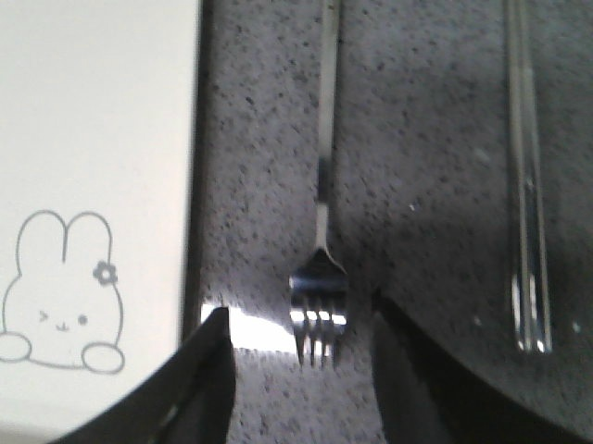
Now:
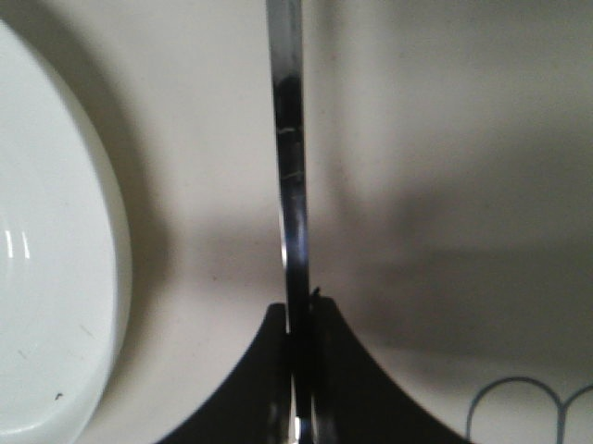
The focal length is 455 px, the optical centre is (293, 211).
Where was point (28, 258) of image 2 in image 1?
out of view
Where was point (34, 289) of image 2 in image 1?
out of view
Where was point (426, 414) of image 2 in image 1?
on the gripper
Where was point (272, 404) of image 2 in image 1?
on the gripper
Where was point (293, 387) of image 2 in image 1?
on the gripper
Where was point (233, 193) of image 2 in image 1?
out of view
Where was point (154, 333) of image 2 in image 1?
out of view
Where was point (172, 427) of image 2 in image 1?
out of view
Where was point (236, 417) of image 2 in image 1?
on the gripper
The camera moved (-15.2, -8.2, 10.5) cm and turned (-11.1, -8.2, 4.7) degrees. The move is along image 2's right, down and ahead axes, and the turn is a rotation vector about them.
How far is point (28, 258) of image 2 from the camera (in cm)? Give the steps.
Same point in image 1: out of view, so can't triangulate
Depth by eye: about 16.0 cm
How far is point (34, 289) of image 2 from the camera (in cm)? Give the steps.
Same point in image 1: out of view, so can't triangulate
Depth by eye: about 16.1 cm
